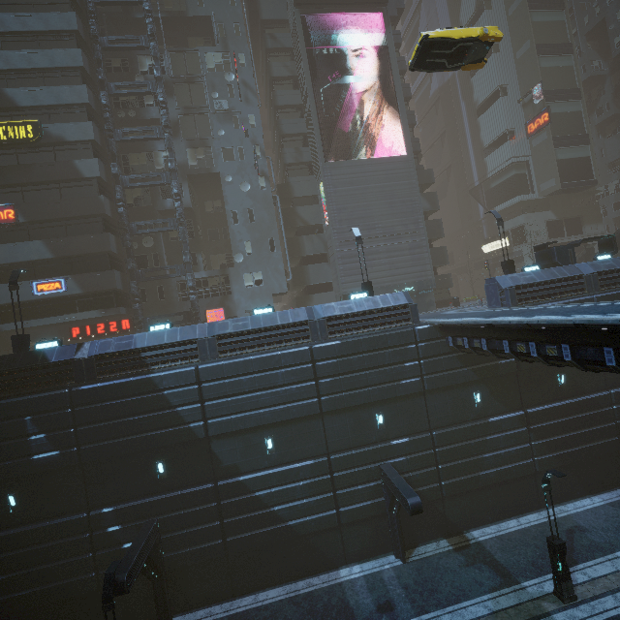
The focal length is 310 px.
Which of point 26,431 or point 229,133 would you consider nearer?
point 26,431

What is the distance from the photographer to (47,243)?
78.3ft

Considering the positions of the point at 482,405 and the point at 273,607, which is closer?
the point at 273,607

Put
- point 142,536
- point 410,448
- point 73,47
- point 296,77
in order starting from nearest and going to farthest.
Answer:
point 142,536 < point 410,448 < point 73,47 < point 296,77

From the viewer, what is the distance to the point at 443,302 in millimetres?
33000

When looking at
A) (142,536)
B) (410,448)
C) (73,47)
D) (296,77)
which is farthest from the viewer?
(296,77)

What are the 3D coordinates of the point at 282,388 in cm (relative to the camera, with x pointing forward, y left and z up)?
(1641, 146, -418)

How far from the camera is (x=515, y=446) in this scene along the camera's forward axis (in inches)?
719

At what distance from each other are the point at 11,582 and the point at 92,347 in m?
11.1

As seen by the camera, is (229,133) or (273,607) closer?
(273,607)

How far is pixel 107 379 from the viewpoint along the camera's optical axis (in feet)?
51.2

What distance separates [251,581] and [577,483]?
1980 cm

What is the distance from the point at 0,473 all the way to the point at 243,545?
11.9m

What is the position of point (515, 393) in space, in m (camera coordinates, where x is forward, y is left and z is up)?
(18.50, -12.29, -5.00)

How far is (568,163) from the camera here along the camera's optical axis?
39406 mm

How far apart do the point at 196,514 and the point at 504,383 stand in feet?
60.5

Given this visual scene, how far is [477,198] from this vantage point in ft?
162

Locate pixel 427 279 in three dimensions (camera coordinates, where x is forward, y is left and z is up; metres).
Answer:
(29.73, -11.29, 2.93)

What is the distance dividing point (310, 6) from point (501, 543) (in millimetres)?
44006

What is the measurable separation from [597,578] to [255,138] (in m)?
37.0

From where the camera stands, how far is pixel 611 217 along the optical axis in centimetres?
4884

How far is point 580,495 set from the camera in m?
18.8

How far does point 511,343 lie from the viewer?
1298 cm
